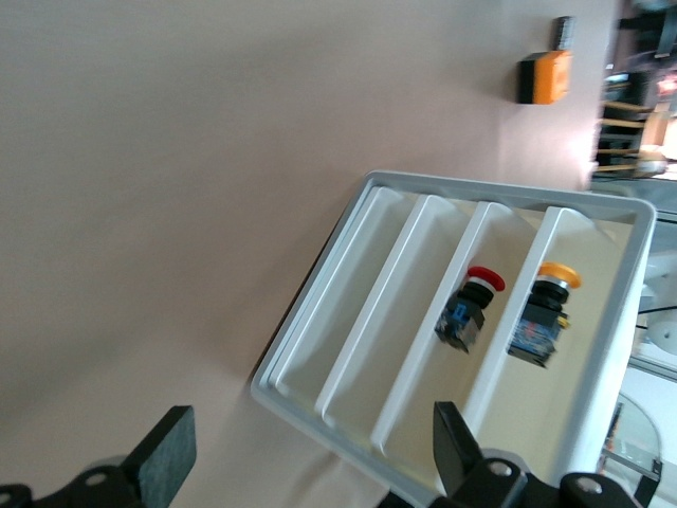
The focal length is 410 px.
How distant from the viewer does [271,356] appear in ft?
1.403

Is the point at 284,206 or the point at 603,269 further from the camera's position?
the point at 284,206

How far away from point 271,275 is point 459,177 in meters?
0.397

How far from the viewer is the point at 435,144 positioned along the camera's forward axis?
1.950 ft

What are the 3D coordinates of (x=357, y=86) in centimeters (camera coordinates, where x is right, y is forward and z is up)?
(1.7, 44.6, 18.8)

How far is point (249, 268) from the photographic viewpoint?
15.64 inches

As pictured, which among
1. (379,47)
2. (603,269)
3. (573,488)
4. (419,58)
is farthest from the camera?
(419,58)

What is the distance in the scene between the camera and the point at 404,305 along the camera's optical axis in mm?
431

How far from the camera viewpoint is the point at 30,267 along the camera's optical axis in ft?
0.868

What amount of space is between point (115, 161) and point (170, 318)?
135 mm

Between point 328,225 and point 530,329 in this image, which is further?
point 328,225

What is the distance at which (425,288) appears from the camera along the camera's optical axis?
437 millimetres

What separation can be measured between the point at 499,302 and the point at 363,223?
0.561 feet

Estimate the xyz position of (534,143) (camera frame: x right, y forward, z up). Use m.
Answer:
(0.425, 0.899, 0.254)

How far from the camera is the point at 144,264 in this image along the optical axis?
320 millimetres

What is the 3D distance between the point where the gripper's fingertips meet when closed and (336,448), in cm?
21.8

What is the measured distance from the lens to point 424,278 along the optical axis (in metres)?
0.441

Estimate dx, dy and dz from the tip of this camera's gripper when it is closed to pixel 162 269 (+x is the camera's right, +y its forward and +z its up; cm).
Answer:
(-13.5, 16.8, 5.4)

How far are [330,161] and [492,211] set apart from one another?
0.575 ft

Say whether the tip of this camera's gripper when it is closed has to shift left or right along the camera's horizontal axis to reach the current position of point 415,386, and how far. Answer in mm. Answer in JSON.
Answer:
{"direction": "right", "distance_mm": 75}

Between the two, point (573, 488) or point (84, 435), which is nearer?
point (573, 488)

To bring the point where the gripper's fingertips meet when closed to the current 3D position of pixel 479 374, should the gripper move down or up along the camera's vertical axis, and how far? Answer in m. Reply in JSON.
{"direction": "down", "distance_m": 0.028}

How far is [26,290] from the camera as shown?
266mm

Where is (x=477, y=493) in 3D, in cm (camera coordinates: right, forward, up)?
(3.2, 9.5, -5.5)

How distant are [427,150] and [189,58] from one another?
0.365m

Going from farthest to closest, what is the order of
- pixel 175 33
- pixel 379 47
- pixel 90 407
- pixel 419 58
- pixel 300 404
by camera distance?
pixel 419 58 → pixel 379 47 → pixel 300 404 → pixel 90 407 → pixel 175 33

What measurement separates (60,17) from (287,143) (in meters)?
0.192
